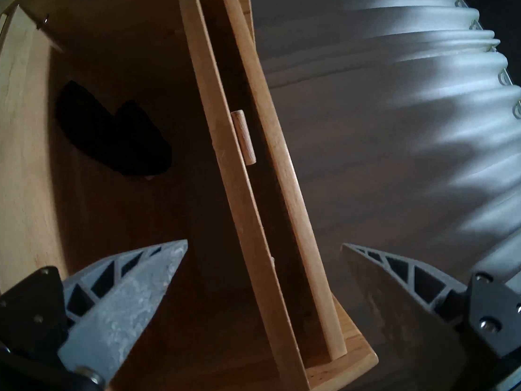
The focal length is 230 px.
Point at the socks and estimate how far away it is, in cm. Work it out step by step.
Location: (114, 134)
Endpoints: (56, 98), (172, 162)
Size in the image = √((172 - 56)² + (162 - 98)²) = 132 px
Actual size ≈ 15.1 cm
Distance from the camera = focal length · actual size / size in the image = 230 · 15.1 / 132 = 26.3 cm
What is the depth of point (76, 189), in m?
0.200
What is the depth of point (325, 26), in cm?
111.5
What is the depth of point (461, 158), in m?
1.073
